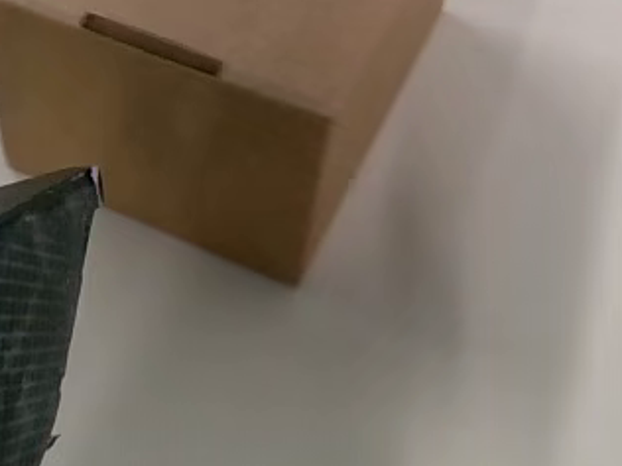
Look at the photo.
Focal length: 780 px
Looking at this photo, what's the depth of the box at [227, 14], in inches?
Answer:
6.7 in
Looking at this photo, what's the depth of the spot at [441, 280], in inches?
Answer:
8.3 in
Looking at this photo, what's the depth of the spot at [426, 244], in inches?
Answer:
8.5 in
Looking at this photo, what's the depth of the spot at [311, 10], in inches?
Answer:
6.9 in
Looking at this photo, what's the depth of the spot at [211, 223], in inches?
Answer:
7.7 in
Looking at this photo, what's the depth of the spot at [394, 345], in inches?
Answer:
7.7 in
